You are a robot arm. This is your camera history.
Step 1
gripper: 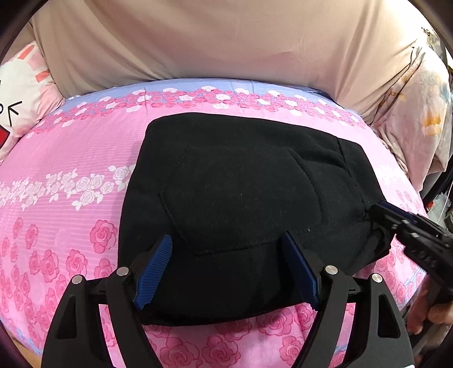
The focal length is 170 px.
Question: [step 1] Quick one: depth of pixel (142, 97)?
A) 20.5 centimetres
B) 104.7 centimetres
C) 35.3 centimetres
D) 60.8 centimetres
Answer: C)

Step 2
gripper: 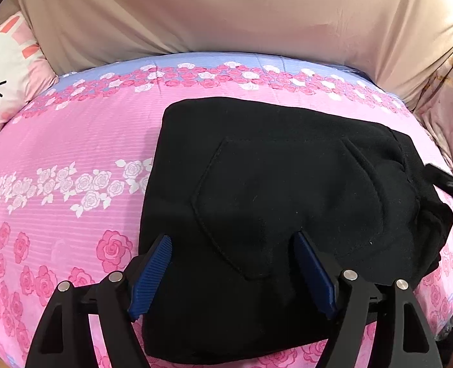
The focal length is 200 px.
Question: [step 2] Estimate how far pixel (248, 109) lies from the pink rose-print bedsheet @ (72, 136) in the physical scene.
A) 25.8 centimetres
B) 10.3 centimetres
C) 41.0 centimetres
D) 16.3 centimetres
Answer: A)

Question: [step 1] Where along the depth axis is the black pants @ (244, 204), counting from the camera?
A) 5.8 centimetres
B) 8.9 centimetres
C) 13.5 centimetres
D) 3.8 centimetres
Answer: C)

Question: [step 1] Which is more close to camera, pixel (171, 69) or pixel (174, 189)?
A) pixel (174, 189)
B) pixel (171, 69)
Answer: A)

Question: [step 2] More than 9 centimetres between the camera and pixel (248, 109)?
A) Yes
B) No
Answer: A)

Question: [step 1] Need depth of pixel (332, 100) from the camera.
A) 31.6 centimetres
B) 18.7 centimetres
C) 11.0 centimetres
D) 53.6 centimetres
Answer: D)

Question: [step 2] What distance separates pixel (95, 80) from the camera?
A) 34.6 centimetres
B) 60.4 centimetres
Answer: A)

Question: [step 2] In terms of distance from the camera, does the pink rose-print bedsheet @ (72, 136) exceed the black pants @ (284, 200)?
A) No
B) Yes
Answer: B)

